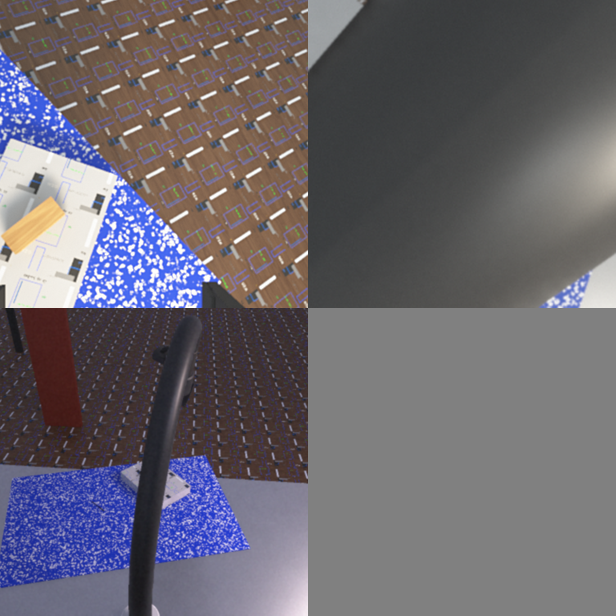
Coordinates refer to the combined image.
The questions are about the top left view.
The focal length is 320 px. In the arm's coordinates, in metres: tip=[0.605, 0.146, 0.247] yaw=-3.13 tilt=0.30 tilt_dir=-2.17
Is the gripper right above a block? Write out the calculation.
Block: pixel (32, 225)
Where the gripper would land: (86, 261)
Offset right in the image ≈ -0.060 m
Offset up in the image ≈ 0.040 m
Image right, in the arm's axes = (cos(yaw), sin(yaw)) = (cos(-3.13), sin(-3.13)) = (-1.000, -0.012)
Image up, in the arm's axes = (-sin(yaw), cos(yaw)) = (0.012, -1.000)
Move = offset right × image right + offset up × image up = -0.060 × (-1.000, -0.012) + 0.040 × (0.012, -1.000) = (0.060, -0.039) m
New position = tip + move = (0.605, 0.146) + (0.060, -0.039) = (0.665, 0.107) m
Length of the move = √(0.060² + (-0.039)²) = 0.072 m
Lined up (within 0.02 m)? 0.072 ≥ 0.02, so no
